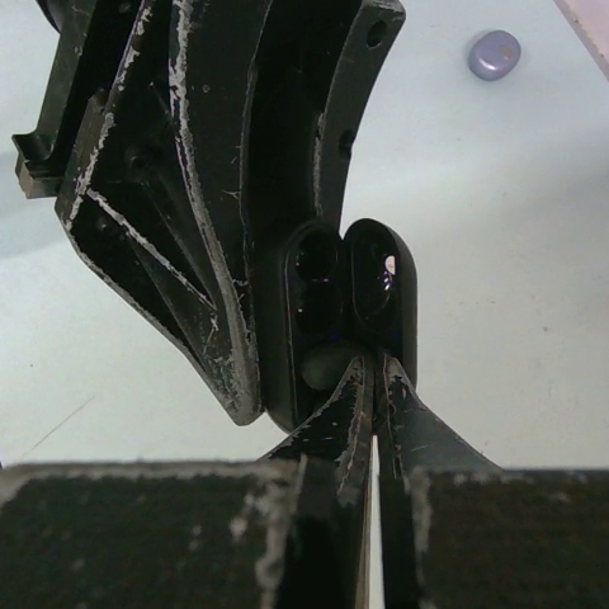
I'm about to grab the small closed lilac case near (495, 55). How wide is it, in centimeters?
Approximately 6.0 cm.

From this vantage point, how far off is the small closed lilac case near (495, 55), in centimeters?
Maybe 58.6 cm.

